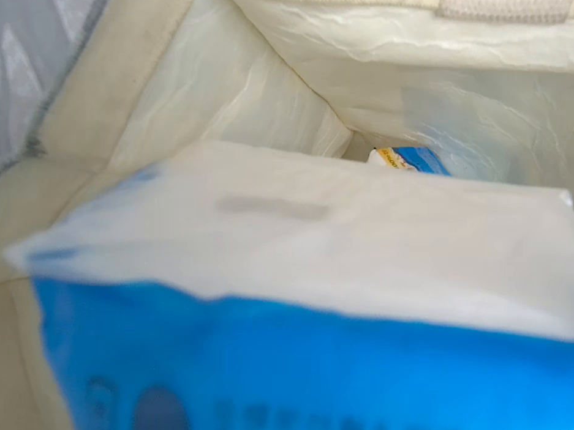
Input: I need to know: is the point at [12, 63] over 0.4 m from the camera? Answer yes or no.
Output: no
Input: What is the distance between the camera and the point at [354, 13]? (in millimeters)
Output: 130
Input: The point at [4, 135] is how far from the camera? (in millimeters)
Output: 329
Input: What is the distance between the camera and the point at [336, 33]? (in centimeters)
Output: 13.9
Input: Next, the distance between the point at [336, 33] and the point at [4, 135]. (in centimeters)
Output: 28.6
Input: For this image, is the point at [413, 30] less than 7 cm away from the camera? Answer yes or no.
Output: no
